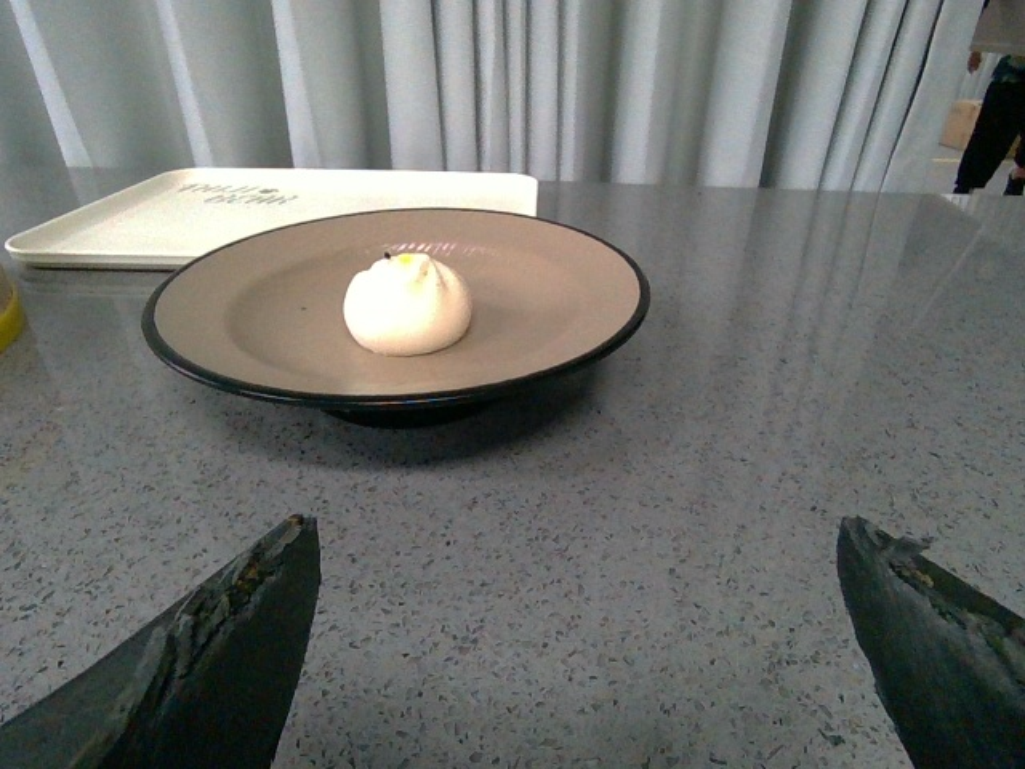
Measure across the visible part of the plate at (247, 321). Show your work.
Actual size ≈ 21.3 cm
Opposite edges: (143, 325), (650, 299)
Apparent size = sqrt((650 - 143)^2 + (325 - 299)^2) = 508 px
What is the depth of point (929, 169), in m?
0.656
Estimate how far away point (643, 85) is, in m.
0.646
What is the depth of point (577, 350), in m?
0.253
